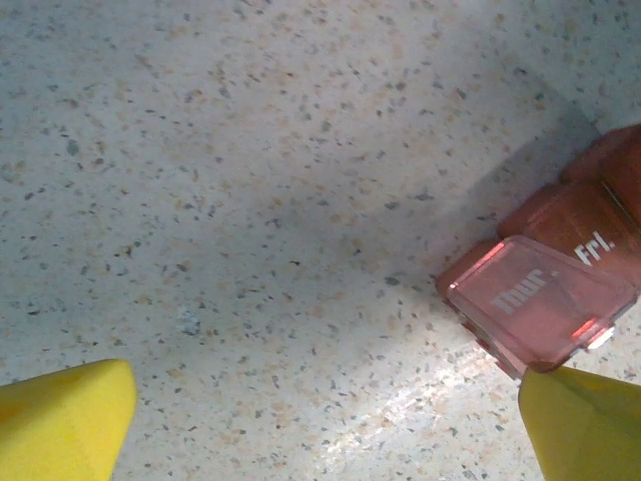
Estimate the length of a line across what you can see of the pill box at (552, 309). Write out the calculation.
Real size ≈ 4.0 cm
Edge pixels: (498, 243), (585, 349)
Size in the image = √((585 − 498)² + (349 − 243)²) = 137 px
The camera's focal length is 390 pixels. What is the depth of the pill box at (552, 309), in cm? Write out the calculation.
Distance = focal length × real size ÷ size in the image = 390 × 4.0 ÷ 137 = 11.4 cm
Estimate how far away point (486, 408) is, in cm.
14.2
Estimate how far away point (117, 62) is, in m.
0.129
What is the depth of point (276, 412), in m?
0.140
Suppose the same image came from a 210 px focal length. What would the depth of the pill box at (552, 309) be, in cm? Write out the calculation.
Distance = focal length × real size ÷ size in the image = 210 × 4.0 ÷ 137 = 6.1 cm
